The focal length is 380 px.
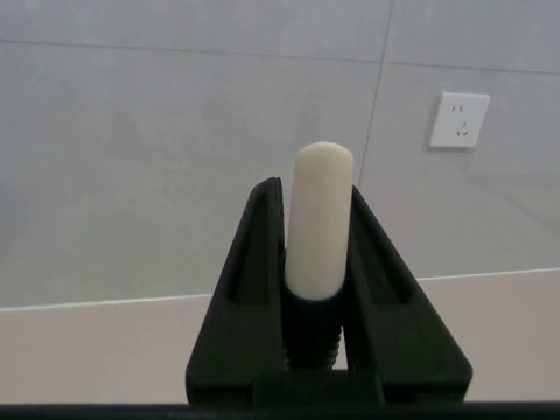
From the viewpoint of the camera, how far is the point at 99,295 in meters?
0.596

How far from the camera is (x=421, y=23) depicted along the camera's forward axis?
54.0cm

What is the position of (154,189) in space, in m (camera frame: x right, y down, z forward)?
(-0.179, -0.029, 0.546)

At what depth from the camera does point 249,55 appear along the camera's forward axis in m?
0.502

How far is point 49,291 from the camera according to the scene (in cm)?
57.1

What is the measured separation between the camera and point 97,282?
0.585 m

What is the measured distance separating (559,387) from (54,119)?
79.9 centimetres

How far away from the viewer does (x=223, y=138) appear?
0.540 m

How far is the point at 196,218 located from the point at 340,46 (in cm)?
32.1

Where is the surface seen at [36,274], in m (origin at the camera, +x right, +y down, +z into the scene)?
(-0.356, 0.095, 0.555)

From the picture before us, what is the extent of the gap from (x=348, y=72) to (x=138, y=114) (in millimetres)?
293

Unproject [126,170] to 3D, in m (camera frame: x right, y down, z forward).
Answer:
(-0.211, -0.054, 0.525)

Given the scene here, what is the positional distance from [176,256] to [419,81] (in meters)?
0.458

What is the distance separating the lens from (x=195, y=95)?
50.6cm

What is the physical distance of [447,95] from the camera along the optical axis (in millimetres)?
602

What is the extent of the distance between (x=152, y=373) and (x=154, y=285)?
0.147 meters

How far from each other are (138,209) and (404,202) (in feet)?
1.432

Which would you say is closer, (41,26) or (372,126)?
(41,26)

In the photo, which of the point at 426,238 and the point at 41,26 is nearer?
the point at 41,26

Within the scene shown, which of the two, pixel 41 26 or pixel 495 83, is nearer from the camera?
pixel 41 26

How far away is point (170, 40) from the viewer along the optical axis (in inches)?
18.53
